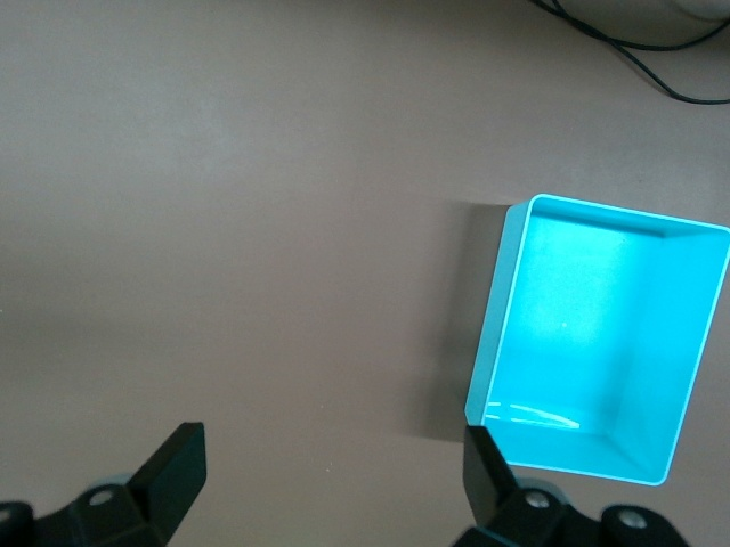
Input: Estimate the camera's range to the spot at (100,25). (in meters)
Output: Roughly 0.547 m.
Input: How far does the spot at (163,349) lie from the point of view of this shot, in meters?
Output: Its depth is about 0.603 m.
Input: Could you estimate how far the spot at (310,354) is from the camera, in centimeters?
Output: The camera is 60.9 cm from the spot at (310,354).
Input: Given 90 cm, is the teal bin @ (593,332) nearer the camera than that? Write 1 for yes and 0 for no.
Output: 1
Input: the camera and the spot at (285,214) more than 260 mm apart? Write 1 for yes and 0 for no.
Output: 1
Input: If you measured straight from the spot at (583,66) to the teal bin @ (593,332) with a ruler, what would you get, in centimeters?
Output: 35.6 cm
